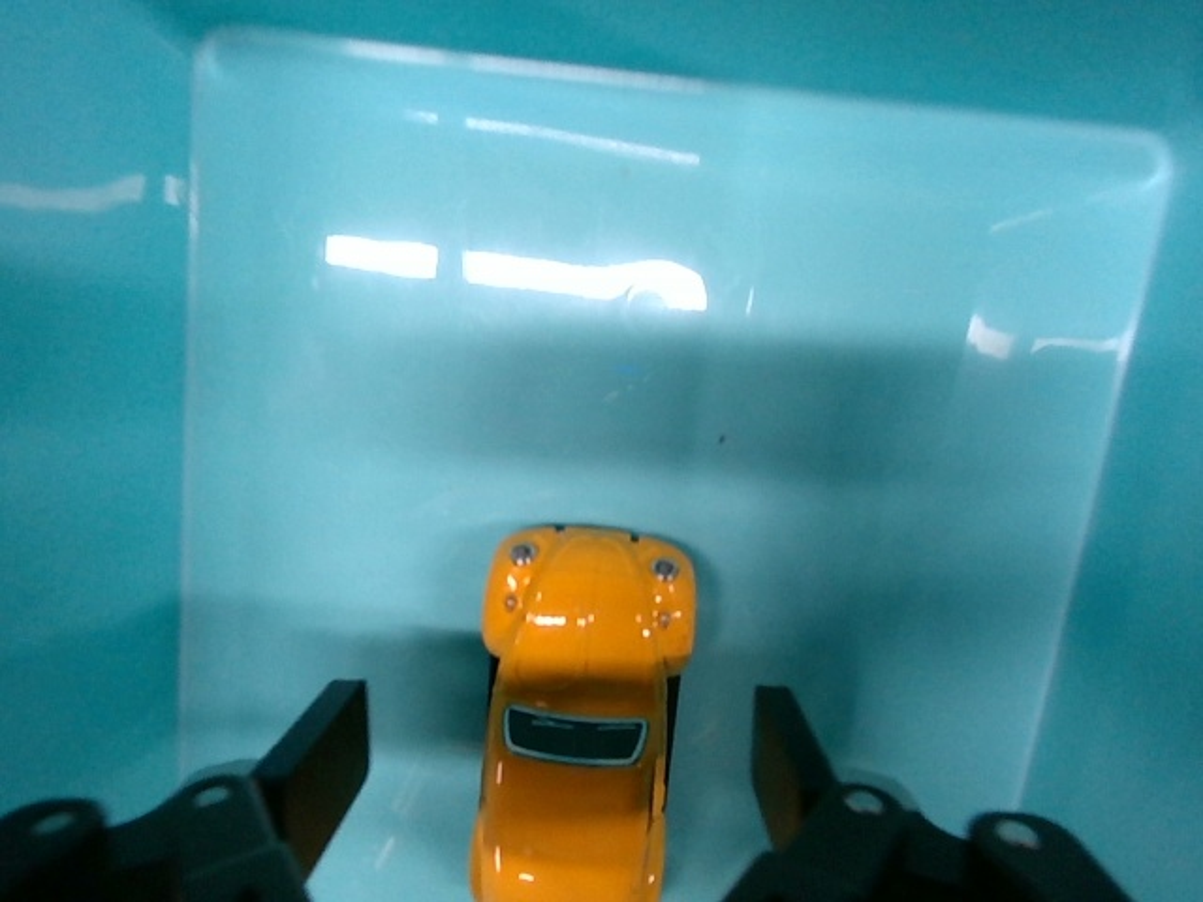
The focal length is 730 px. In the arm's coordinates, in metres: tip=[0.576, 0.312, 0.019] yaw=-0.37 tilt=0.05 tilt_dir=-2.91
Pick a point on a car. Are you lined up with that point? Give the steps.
Car: pixel (587, 621)
Where the gripper would land: (561, 734)
Error right in the image ~ 0.007 m
Error up in the image ~ 0.029 m
Image right, in the arm's axes = (cos(yaw), sin(yaw)) = (cos(-0.37), sin(-0.37)) = (0.932, -0.362)
Image up, in the arm's axes = (-sin(yaw), cos(yaw)) = (0.362, 0.932)
Move = error right * image right + error up * image up = 0.007 * (0.932, -0.362) + 0.029 * (0.362, 0.932) = (0.017, 0.024) m
Target = tip + move = (0.576, 0.312) + (0.017, 0.024) = (0.593, 0.336) m
Distance to move = sqrt(0.017**2 + 0.024**2) = 0.029 m
Lined up (within 0.02 m)? 0.029 >= 0.02, so no
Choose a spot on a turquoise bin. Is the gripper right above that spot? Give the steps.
Turquoise bin: pixel (812, 292)
Where the gripper would land: (561, 734)
Error right in the image ~ 0.060 m
Error up in the image ~ 0.098 m
Image right, in the arm's axes = (cos(yaw), sin(yaw)) = (cos(-0.37), sin(-0.37)) = (0.932, -0.362)
Image up, in the arm's axes = (-sin(yaw), cos(yaw)) = (0.362, 0.932)
Move = error right * image right + error up * image up = 0.060 * (0.932, -0.362) + 0.098 * (0.362, 0.932) = (0.091, 0.070) m
Target = tip + move = (0.576, 0.312) + (0.091, 0.070) = (0.667, 0.382) m
Distance to move = sqrt(0.091**2 + 0.070**2) = 0.115 m
Lined up (within 0.02 m)? 0.115 >= 0.02, so no
